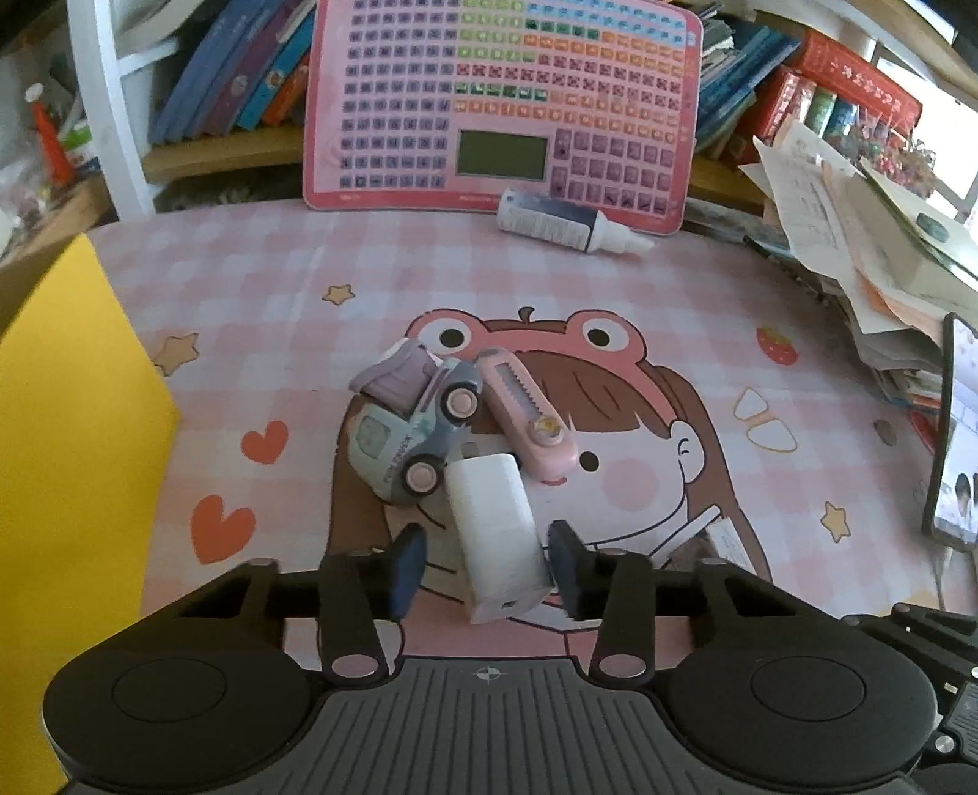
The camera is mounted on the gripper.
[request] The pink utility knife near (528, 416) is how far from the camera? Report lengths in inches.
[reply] Approximately 8.1 inches.
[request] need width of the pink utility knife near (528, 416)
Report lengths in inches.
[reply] Approximately 1.0 inches.
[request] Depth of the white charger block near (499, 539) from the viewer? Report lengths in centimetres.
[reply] Approximately 14.2 centimetres.
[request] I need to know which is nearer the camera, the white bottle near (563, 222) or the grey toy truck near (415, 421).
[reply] The grey toy truck.
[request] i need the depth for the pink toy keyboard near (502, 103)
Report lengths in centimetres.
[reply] Approximately 28.6 centimetres.
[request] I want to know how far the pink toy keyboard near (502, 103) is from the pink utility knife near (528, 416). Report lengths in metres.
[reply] Approximately 0.253 metres.
